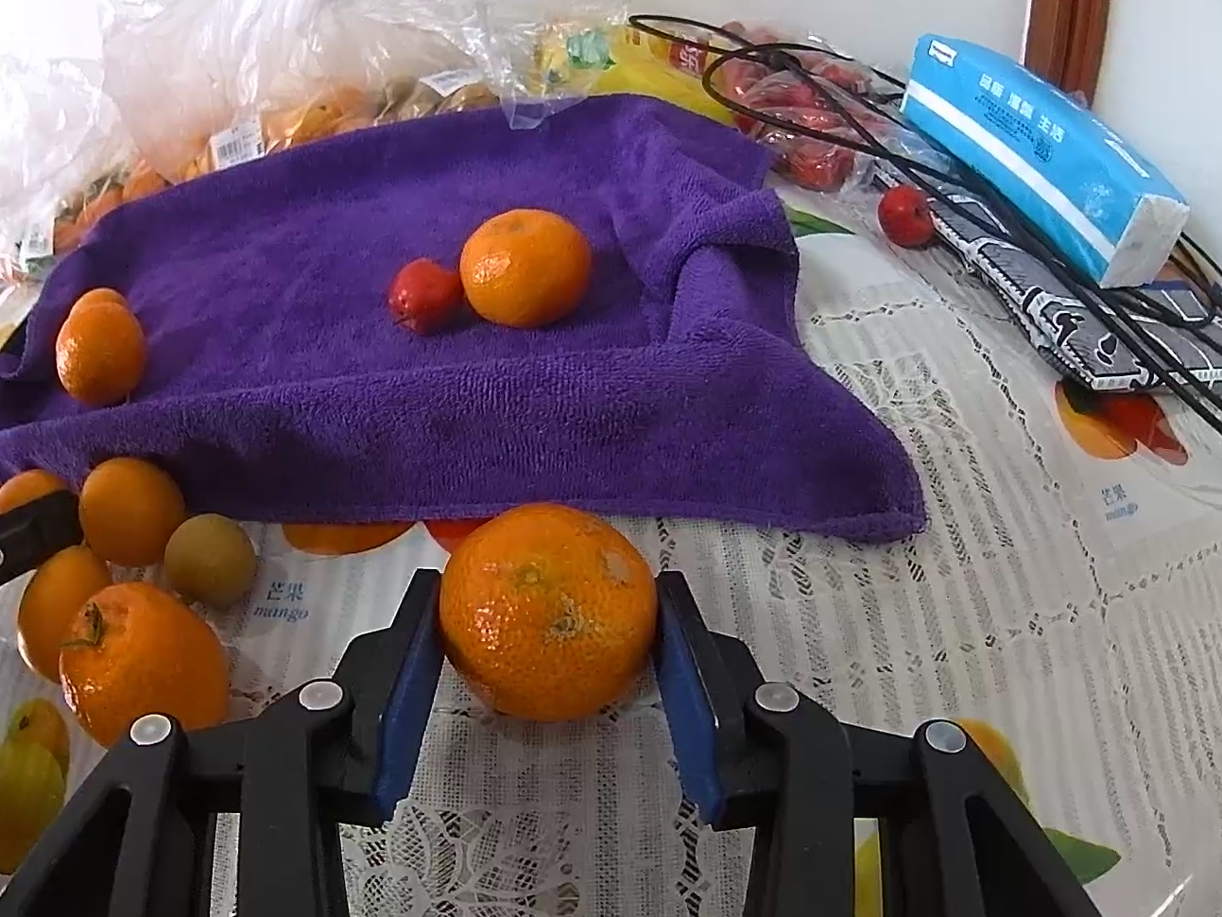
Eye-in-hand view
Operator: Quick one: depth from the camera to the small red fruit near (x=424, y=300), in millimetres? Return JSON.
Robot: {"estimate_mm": 178}
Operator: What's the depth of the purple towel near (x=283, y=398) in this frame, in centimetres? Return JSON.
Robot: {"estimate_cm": 13.1}
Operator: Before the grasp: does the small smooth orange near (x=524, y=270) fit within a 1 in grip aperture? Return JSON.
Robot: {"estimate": false}
